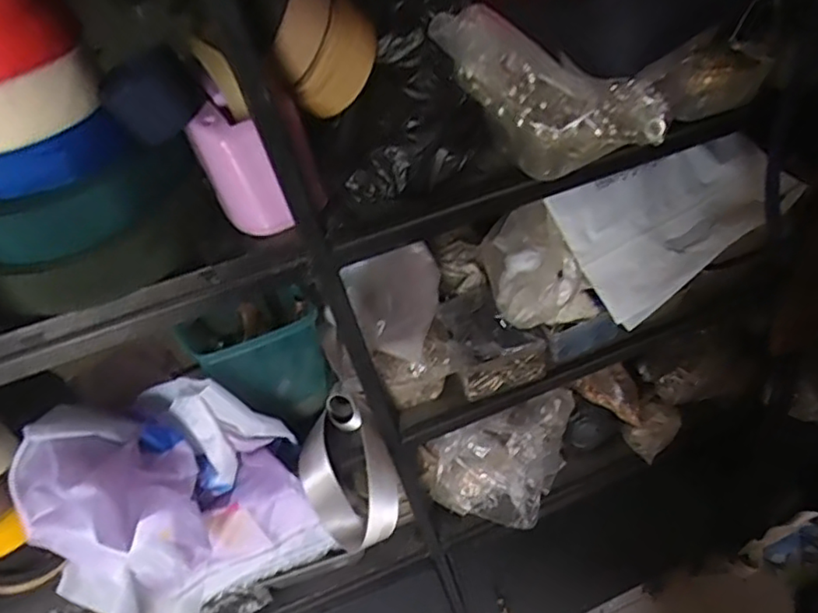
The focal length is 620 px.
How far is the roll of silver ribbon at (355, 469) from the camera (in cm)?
71.4
